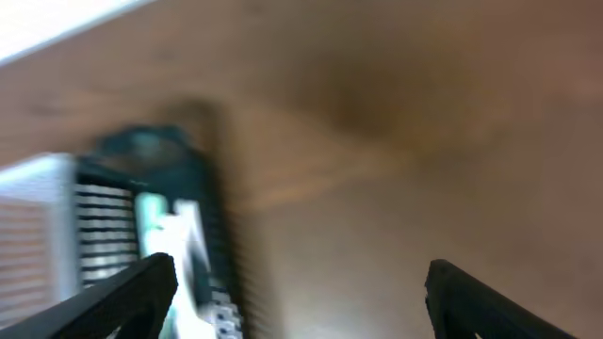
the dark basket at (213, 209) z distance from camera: 33.7 centimeters.
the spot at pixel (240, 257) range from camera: 33.2 centimeters.
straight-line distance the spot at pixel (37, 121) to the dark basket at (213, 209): 29.7 centimeters.
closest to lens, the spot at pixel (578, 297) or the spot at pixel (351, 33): The spot at pixel (578, 297).
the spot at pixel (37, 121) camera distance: 41.5 centimeters.
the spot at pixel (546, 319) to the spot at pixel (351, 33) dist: 34.9 centimeters.
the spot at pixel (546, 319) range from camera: 27.3 centimeters.
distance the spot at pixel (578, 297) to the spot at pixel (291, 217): 27.3 centimeters.
